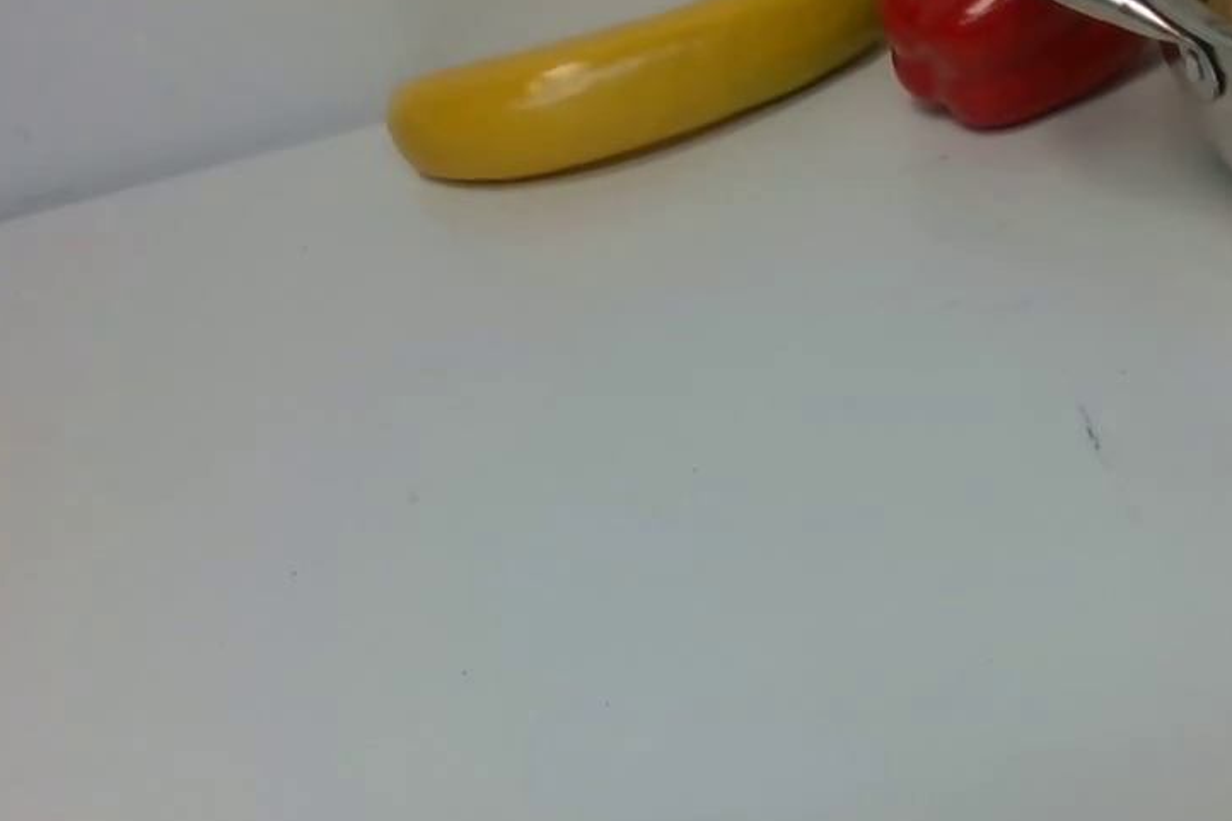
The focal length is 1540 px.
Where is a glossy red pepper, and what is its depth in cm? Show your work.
Pixel: (1000, 57)
Edge pixels: (893, 57), (1139, 57)
Size in pixels = 1139 - 893 = 246 px
Physical size ~ 7.3 cm
Depth = focal length * physical size / size in pixels = 1540 * 7.3 / 246 = 45.7 cm
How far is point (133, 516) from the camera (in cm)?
40.6
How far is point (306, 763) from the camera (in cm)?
33.1
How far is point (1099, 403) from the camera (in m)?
0.37
